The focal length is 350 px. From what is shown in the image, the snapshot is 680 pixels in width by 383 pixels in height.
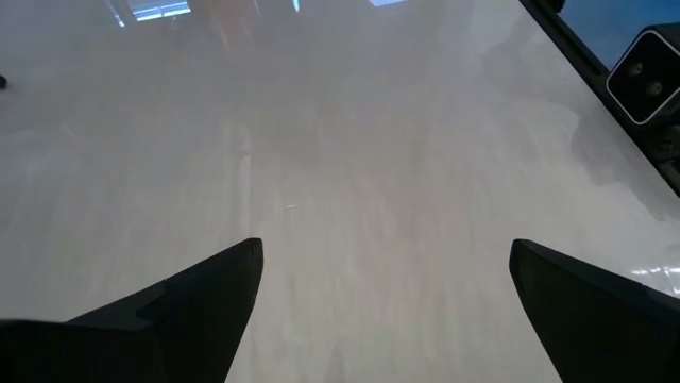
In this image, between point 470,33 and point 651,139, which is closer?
point 651,139

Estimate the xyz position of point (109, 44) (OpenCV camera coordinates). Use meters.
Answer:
(-0.249, -0.161, 0.363)

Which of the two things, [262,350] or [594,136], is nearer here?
[262,350]

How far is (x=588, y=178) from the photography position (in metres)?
0.21

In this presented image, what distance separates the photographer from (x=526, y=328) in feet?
0.55

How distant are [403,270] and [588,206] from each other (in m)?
0.12

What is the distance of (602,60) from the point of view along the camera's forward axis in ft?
0.85

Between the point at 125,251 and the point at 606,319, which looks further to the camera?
the point at 125,251

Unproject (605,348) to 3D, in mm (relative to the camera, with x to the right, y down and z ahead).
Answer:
(54, 31, 70)

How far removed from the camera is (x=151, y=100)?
0.991ft

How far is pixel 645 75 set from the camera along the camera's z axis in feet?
0.66

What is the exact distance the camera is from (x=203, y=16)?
0.37m

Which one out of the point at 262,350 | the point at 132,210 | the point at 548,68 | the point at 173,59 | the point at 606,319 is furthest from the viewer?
the point at 173,59

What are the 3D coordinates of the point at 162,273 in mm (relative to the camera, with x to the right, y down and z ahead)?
(-110, 48, 208)

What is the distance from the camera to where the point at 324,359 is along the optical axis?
171mm

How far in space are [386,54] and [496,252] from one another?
7.65 inches

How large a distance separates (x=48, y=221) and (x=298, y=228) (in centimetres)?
18.2

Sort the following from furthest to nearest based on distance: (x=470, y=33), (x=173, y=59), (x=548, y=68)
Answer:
(x=173, y=59) → (x=470, y=33) → (x=548, y=68)

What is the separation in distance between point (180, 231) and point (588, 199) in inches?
9.94

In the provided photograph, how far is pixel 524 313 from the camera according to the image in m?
0.17

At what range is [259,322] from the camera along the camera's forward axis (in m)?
0.18

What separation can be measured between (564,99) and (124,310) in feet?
0.94

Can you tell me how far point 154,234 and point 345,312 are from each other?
5.37 inches
